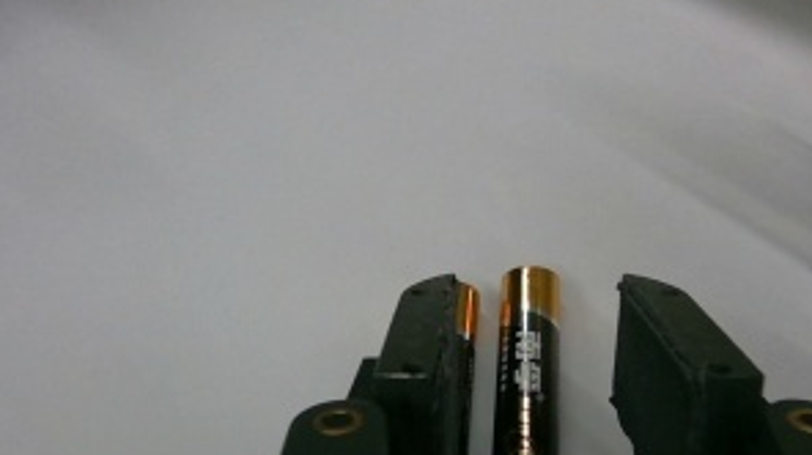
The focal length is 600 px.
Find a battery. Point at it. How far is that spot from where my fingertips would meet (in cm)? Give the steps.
Where the fingertips would meet: pixel (534, 322), depth ≈ 11.2 cm
Battery: pixel (528, 376), depth ≈ 13.3 cm
Forward = object depth − fingertip depth = 13.3 − 11.2 = 2.1 cm
Right of the fingertips ≈ 0.0 cm
Down from the fingertips ≈ 1.3 cm
Straight-line distance = √(forward² + right² + down²) = √(2.1² + 0.0² + 1.3²) = 2.5 cm
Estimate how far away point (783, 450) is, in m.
0.064
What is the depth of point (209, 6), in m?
0.222
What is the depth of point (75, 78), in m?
0.211
